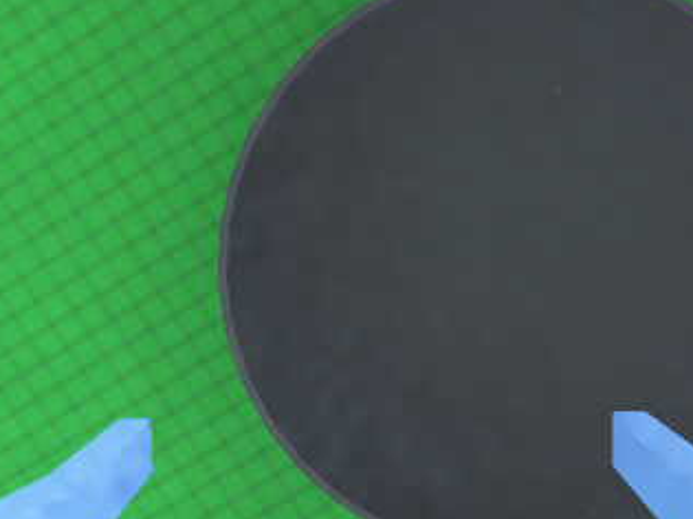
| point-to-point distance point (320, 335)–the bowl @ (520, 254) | 0.088 m |
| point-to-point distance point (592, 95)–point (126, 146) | 0.189 m |
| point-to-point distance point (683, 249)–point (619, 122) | 0.055 m |
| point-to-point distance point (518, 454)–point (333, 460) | 0.075 m |
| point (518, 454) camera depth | 0.241 m |
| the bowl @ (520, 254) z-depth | 0.249 m |
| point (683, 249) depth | 0.231 m |
